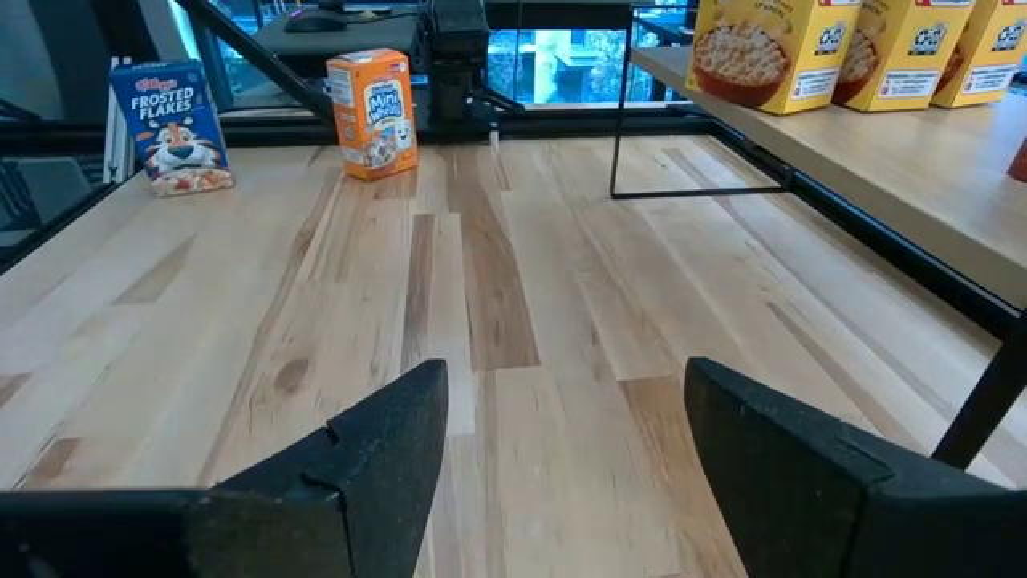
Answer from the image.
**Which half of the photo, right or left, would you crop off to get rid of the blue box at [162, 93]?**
left

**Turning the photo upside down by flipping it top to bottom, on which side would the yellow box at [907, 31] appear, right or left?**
right

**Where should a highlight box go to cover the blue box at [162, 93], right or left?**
left

